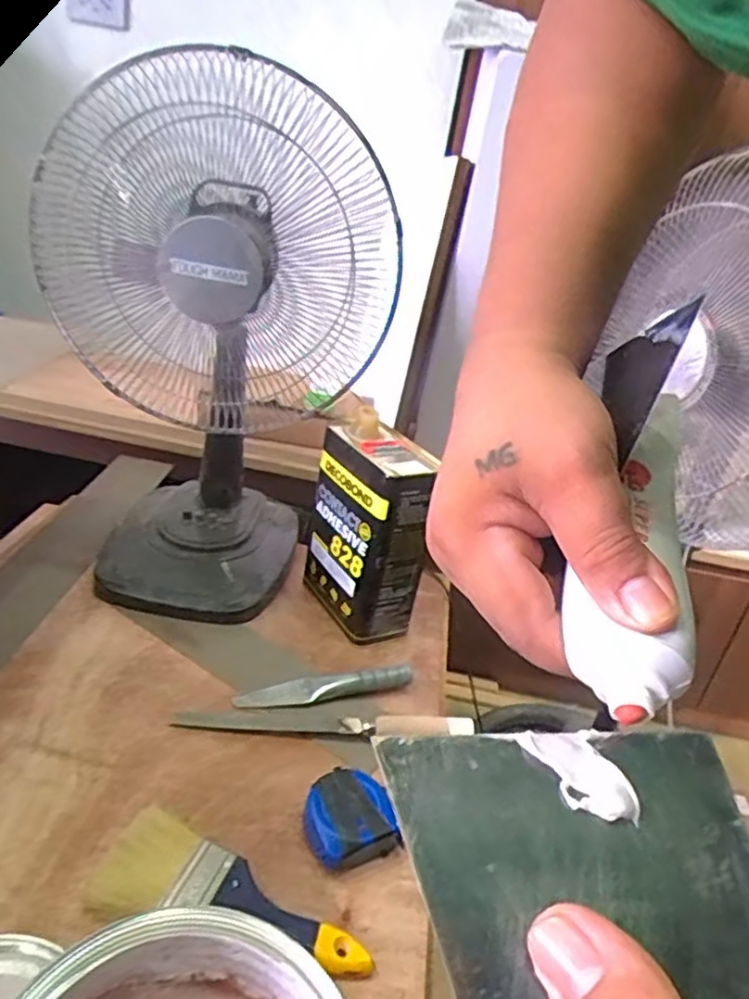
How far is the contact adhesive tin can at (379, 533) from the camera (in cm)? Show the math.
Edge pixels: (384, 423), (354, 642)
True size ≈ 28.3 cm
Apparent size = √((384 - 354)² + (642 - 423)²) = 221 px
Focal length ≈ 680 px
Distance from the camera = focal length × true size / apparent size = 680 × 28.3 / 221 = 87.1 cm
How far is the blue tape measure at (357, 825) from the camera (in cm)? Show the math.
Edge pixels: (331, 771), (367, 862)
True size ≈ 8.8 cm
Apparent size = √((367 - 331)² + (862 - 771)²) = 98 px
Distance from the camera = focal length × true size / apparent size = 680 × 8.8 / 98 = 61.1 cm
